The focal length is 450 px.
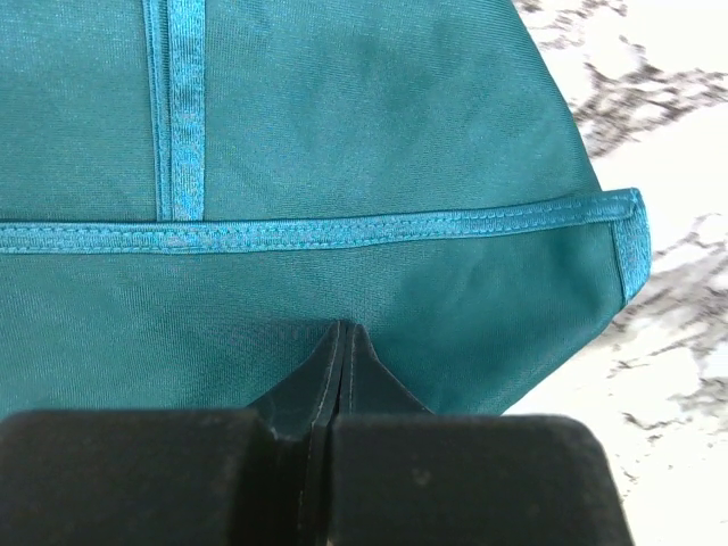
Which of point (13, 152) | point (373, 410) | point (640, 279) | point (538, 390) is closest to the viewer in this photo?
point (373, 410)

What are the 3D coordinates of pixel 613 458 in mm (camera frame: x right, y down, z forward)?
(115, 84, 205)

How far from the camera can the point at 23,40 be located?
0.366 ft

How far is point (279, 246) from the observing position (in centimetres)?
13.9

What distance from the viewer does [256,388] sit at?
0.15 meters

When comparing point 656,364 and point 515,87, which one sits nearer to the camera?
point 515,87

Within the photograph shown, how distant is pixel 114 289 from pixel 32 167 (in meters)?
0.04

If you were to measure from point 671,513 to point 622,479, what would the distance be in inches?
1.84

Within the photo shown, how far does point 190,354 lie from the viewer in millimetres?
143

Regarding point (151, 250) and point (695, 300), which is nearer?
point (151, 250)

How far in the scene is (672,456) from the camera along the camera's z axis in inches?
8.44

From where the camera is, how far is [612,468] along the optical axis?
20.7 cm

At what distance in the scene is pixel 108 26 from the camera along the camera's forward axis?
114 millimetres

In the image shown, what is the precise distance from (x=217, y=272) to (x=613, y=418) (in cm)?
17.9

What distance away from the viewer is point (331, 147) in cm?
13.4

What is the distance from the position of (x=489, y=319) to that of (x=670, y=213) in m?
0.08

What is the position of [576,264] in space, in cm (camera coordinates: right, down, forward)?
(7.2, -0.5, 15.3)

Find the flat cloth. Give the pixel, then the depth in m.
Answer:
[340, 125], 0.133 m
